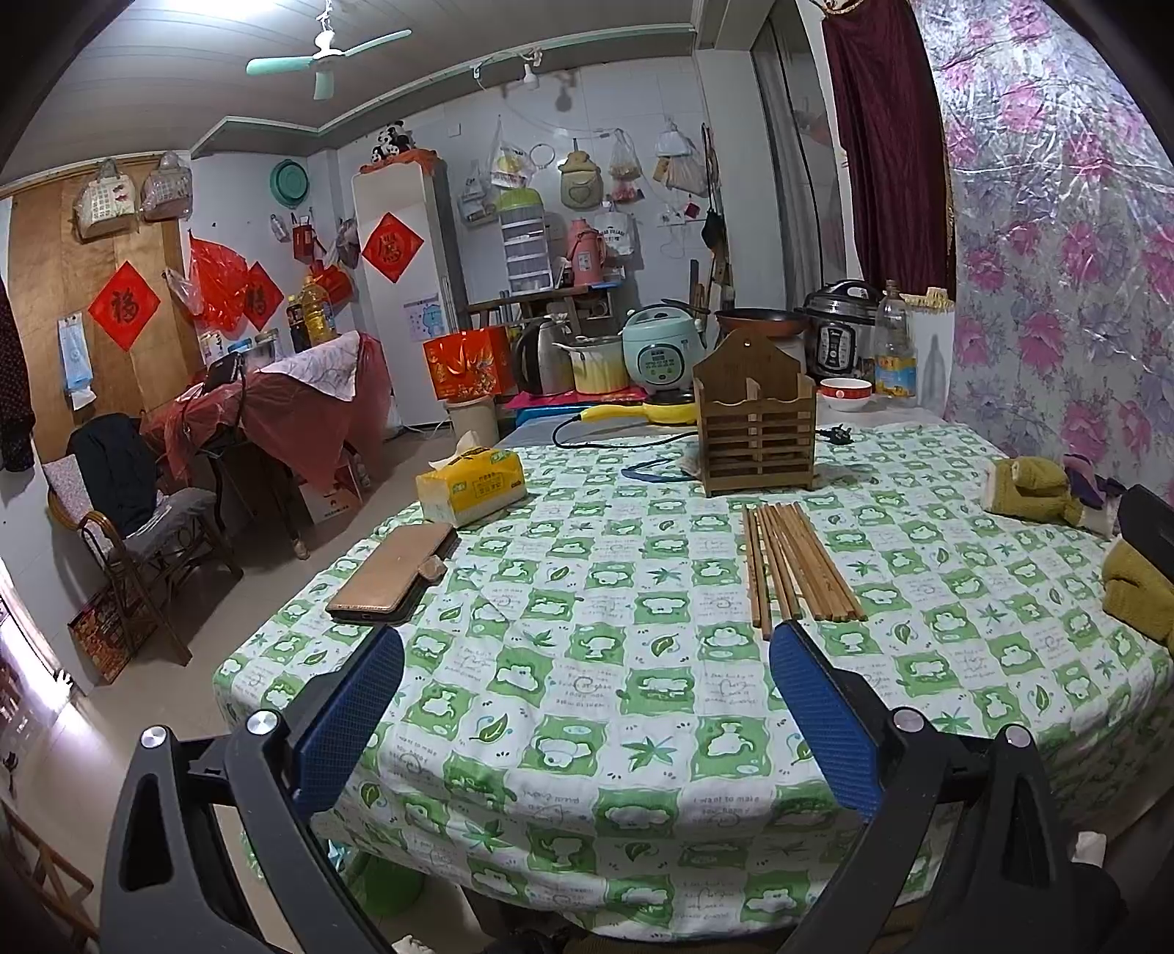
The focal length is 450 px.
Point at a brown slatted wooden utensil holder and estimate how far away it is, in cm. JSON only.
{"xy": [756, 398], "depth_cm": 49.6}
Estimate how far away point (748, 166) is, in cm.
183.1
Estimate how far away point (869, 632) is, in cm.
28.2
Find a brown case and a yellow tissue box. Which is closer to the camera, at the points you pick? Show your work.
Brown case: pixel (385, 588), depth ≈ 39.0 cm
Yellow tissue box: pixel (483, 481), depth ≈ 55.1 cm
Comparison: 39.0 < 55.1
Answer: brown case
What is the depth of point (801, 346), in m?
1.038
